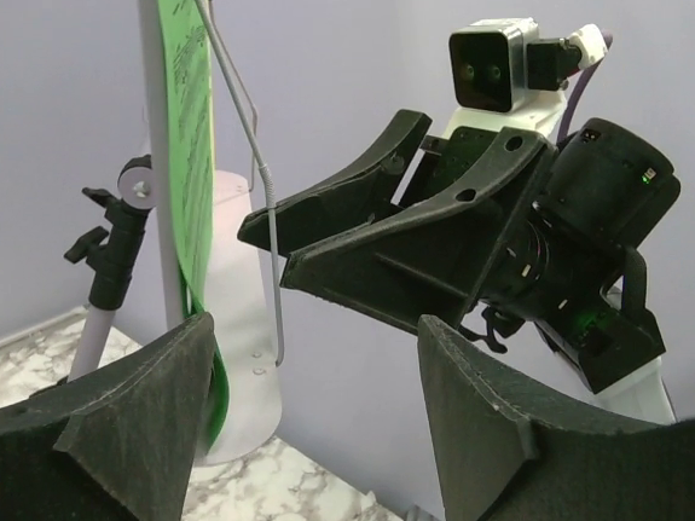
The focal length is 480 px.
Of the point at (102, 13) and the point at (400, 433), the one sitting further away is the point at (400, 433).
The camera's distance to the point at (36, 202) is greater than its distance to the point at (637, 341) by 0.407 m.
The distance between the lens and the point at (126, 22) is 0.679 m.
Of the point at (438, 198) and the point at (434, 33), the one nearer the lens is the point at (438, 198).
